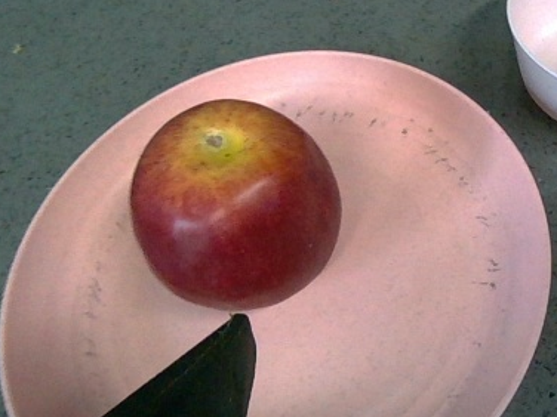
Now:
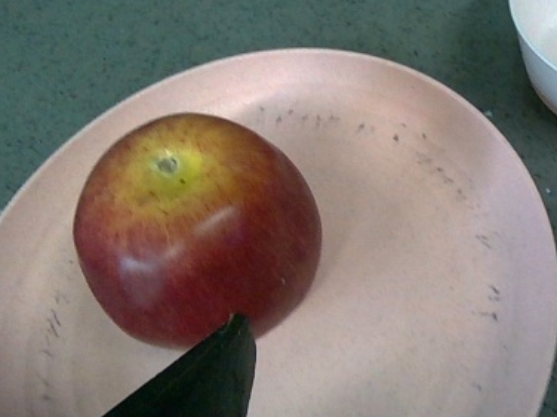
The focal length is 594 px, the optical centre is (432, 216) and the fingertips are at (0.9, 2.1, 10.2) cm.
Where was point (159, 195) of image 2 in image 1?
[209, 164]
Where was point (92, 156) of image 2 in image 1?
[130, 142]
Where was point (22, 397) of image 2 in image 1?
[69, 352]
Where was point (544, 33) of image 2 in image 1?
[538, 41]
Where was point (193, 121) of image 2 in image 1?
[235, 105]
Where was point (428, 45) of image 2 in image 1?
[433, 52]
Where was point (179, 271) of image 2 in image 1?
[226, 229]
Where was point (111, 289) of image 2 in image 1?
[164, 246]
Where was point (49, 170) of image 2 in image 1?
[92, 154]
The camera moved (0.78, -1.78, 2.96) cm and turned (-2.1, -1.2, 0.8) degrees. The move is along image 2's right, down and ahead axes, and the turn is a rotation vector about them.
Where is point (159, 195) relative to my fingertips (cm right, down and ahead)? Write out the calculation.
Match in image 1: (209, 164)
Lens distortion: small
With the camera's turn undone = (209, 164) rotated by (2.1, 1.2, -0.8) degrees = (221, 145)
Disparity in x = 221 - 159 = 62 px
Pixels from centre = 221 - 432 = -211 px
Depth = (focal length × move right - pixels from centre × move ahead) / disparity = (594 × 0.78 - (-211) × 2.96) / 62 = (463.32 - (-624.56)) / 62 = 1087.88 / 62 = 17.5 cm
Right of the camera = (x - centre x) × depth / focal length = (159 - 432) × 17.5 / 594 = -8.0 cm
Down from the camera = (y - centre y) × depth / focal length = (195 - 216) × 17.5 / 594 = -0.6 cm
From the fingertips = (right, down, depth) - fingertips = (-8.0, -0.6, 17.5) - (0.9, 2.1, 10.2) = (-8.9, -2.7, 7.3) cm
Between the fingers? no
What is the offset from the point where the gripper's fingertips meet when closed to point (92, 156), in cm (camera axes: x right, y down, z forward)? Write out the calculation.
Match in image 1: (130, 142)
Lens distortion: small
With the camera's turn undone = (130, 142) rotated by (2.1, 1.2, -0.8) degrees = (143, 125)
Disparity in x = 143 - 92 = 51 px
Pixels from centre = 143 - 432 = -289 px
Depth = (focal length × move right - pixels from centre × move ahead) / disparity = (594 × 0.78 - (-289) × 2.96) / 51 = (463.32 - (-855.44)) / 51 = 1318.76 / 51 = 25.9 cm
Right of the camera ≈ -15.0 cm
Down from the camera ≈ -2.7 cm
From the fingertips = (right, down, depth) - fingertips = (-15.0, -2.7, 25.9) - (0.9, 2.1, 10.2) = (-15.9, -4.8, 15.7) cm
Between the fingers? no
